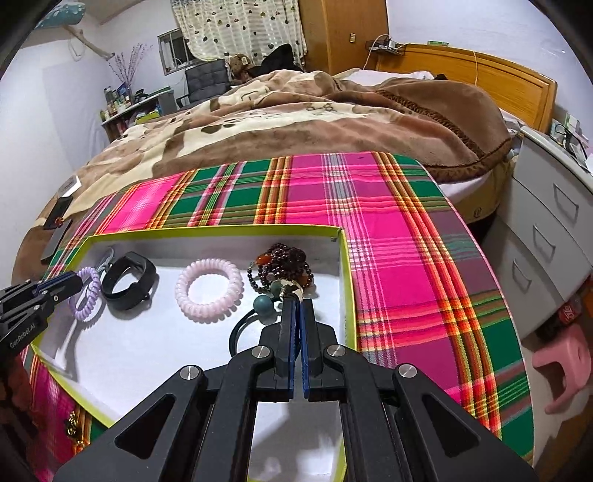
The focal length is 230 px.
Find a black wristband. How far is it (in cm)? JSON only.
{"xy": [128, 298], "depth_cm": 14.5}
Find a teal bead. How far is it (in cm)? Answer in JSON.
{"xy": [262, 303], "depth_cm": 13.9}
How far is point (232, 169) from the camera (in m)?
0.302
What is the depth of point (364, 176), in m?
0.254
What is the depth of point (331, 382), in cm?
6.7
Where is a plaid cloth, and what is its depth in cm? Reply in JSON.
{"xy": [431, 308], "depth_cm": 13.3}
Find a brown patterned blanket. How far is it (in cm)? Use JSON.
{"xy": [445, 124], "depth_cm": 48.3}
